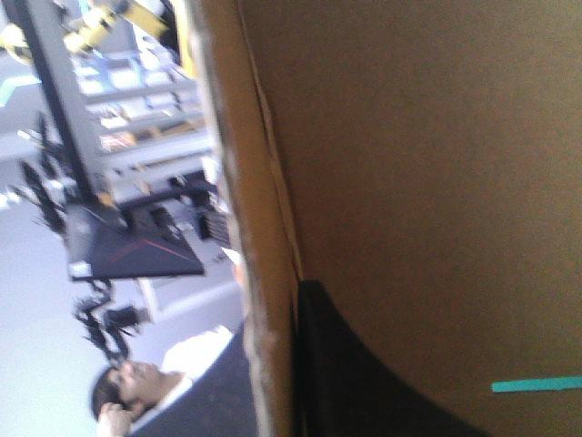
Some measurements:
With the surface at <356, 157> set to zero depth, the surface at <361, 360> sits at -7 cm.
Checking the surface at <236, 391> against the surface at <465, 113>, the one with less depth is the surface at <236, 391>.
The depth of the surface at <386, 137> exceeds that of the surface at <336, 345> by 6 cm.
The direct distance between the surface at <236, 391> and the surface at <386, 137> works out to 10 cm.
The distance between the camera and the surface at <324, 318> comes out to 9 cm.
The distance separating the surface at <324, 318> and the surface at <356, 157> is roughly 7 cm.
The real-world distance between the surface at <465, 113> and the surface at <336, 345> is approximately 9 cm.
